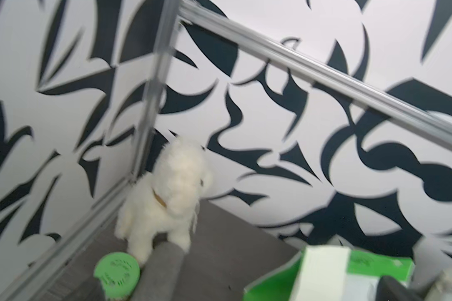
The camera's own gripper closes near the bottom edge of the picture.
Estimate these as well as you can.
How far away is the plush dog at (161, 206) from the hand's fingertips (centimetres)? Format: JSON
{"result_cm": 39.5}
